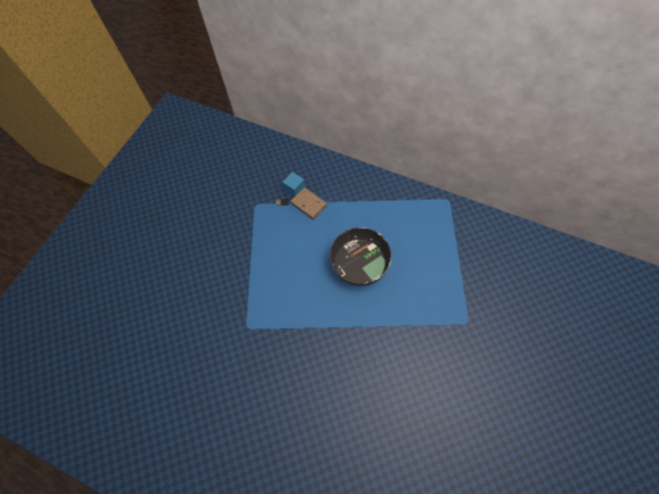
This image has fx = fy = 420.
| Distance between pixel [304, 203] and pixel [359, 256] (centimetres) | 18.8 |
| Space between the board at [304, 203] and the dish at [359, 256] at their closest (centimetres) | 9.0 |
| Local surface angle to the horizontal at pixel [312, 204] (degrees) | 1 |
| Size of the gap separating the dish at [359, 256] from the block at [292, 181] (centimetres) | 16.6 |
